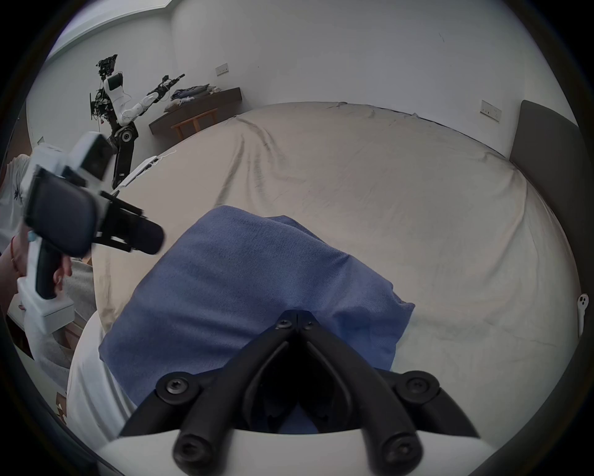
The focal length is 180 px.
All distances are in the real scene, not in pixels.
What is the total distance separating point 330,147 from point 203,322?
1.371 ft

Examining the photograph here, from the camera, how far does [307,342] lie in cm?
7.4

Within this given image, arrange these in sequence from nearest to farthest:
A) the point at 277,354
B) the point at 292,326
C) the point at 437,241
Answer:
the point at 277,354 → the point at 292,326 → the point at 437,241

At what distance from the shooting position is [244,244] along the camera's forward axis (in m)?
0.133

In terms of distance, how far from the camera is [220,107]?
3.671 feet

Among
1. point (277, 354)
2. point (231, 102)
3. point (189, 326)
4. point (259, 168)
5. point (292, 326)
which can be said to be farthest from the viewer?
point (231, 102)

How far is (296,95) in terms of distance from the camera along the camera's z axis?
108.7 centimetres

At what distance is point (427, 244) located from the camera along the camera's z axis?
0.175 meters

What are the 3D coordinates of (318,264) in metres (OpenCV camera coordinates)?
(0.017, 0.020, 0.132)

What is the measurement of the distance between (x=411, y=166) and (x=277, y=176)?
0.923 ft

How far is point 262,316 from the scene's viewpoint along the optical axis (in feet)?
0.401

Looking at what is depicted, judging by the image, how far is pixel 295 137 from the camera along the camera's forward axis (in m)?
0.454

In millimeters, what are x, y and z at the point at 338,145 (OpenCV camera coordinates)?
(103, -228, 386)

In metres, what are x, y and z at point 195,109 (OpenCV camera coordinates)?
(-0.770, -0.969, 0.943)

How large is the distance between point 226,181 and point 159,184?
0.917ft

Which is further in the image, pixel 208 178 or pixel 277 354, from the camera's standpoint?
pixel 208 178

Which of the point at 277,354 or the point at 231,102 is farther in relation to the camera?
the point at 231,102

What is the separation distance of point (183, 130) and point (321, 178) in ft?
5.446

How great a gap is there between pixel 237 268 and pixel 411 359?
16.3cm

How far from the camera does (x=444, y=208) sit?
21.3 centimetres

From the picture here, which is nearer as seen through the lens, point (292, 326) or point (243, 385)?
point (243, 385)

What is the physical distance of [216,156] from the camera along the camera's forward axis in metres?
0.438

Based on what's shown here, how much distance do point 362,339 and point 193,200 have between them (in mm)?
338
